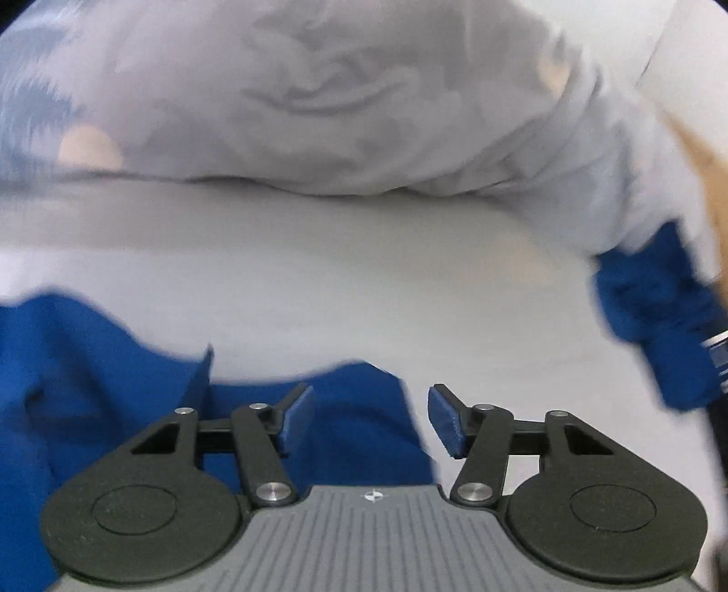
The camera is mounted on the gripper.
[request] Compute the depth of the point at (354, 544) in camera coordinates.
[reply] 4.8 centimetres.
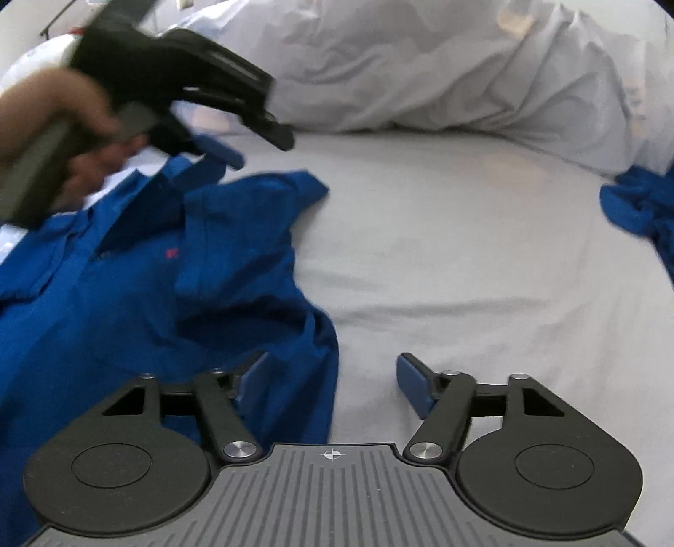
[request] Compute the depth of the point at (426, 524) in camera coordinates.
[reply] 3.8 centimetres.
